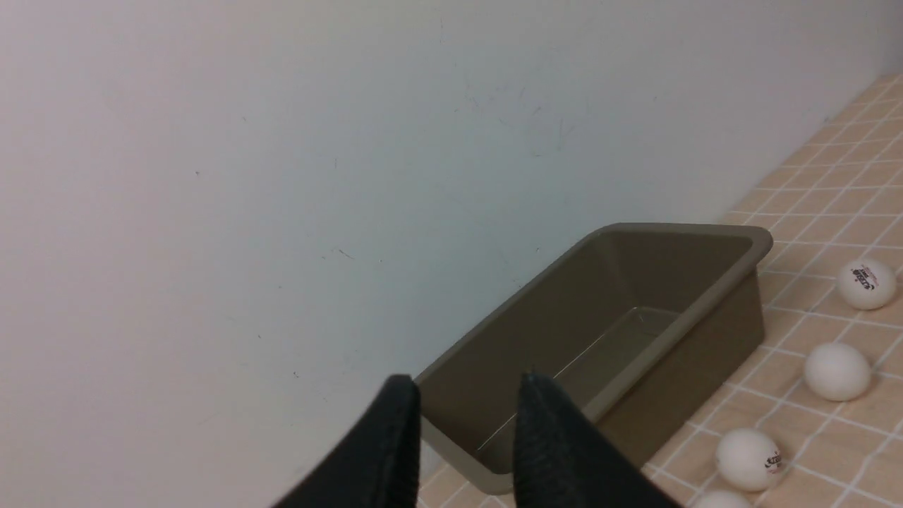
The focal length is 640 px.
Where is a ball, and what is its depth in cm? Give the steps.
Position in the image: (838, 371)
Edges: (824, 398), (850, 346)
Size in the image = √((850 − 824)² + (398 − 346)²) = 58 px
Actual size ≈ 3.9 cm
Distance = focal length × actual size / size in the image = 640 × 3.9 / 58 = 43.0 cm
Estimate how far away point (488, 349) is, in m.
0.63
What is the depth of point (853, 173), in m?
0.72
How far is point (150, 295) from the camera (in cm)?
53.9
